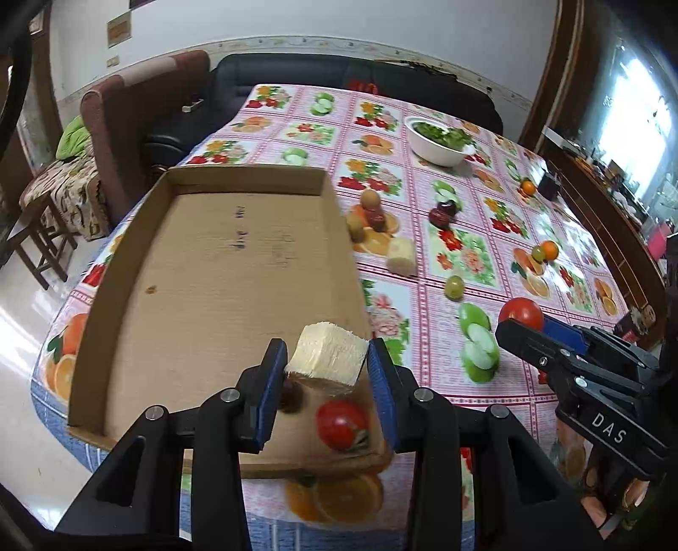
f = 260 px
> How far away from the viewer does the surface at (202, 357) sit? Roughly is fine.
Approximately 7 inches.
> The pale cut chunk located at (329, 357) — depth? Roughly is fine.
4 inches from the camera.
> Which has the lower depth value, the dark fruit located at (290, 396) or the cardboard box located at (127, 262)?
The dark fruit, by the look of it.
> Which sits in front relative to the camera, the small red tomato located at (340, 424) or the surface at (308, 261)?
The small red tomato located at (340, 424) is the nearer one.
> Which sits further from the lens, the surface at (508, 376) or the surface at (273, 450)?
the surface at (508, 376)
> How far off is the surface at (546, 246) from whoever took this picture? Roughly is fine.
About 12 inches from the camera.
